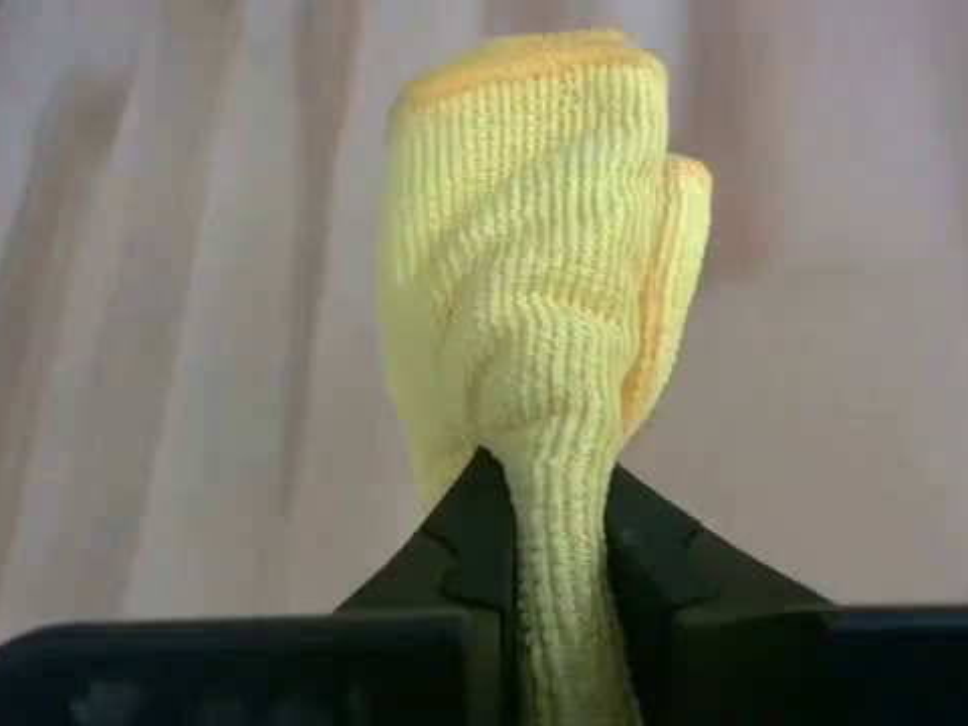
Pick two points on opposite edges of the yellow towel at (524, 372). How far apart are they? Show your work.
Physical span ≈ 4.9 cm
Edges: (384, 361), (661, 384)
Apparent span = √((661 - 384)² + (384 - 361)²) = 278 px
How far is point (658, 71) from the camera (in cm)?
11.3
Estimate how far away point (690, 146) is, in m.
0.187
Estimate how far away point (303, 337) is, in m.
0.193
